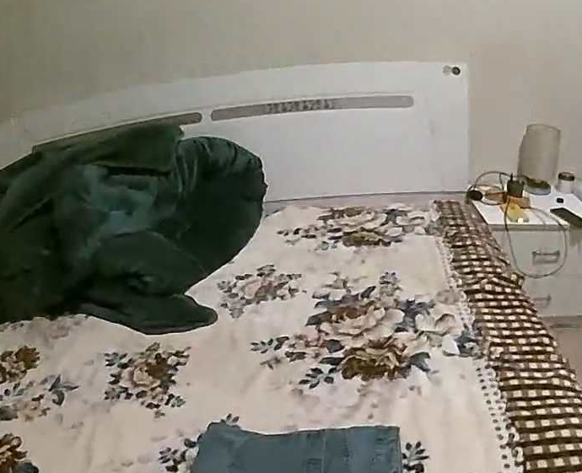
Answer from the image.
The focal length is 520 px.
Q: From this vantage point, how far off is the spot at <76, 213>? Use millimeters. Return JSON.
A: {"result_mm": 1385}
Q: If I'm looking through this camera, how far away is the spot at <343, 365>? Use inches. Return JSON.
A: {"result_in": 43.1}
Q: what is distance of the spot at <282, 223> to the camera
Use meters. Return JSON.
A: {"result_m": 1.855}
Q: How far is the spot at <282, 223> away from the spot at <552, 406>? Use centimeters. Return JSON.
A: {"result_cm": 116.8}
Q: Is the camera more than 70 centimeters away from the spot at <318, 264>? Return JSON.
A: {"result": true}
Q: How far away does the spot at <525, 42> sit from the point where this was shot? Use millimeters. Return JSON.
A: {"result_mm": 1861}
